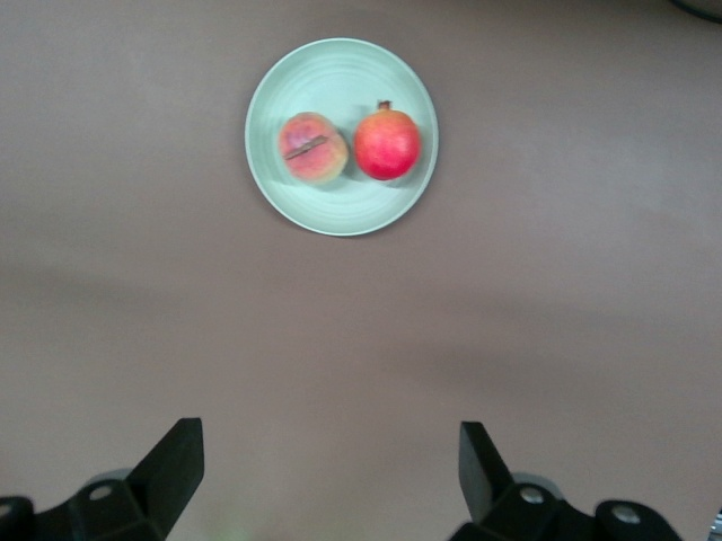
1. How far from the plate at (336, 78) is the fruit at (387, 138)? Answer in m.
~0.117 m
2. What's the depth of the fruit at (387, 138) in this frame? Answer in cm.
~46.8 cm
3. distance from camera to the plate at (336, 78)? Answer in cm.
~51.9 cm
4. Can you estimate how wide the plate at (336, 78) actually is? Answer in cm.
~22.9 cm
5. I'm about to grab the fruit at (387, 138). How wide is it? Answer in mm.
~75 mm
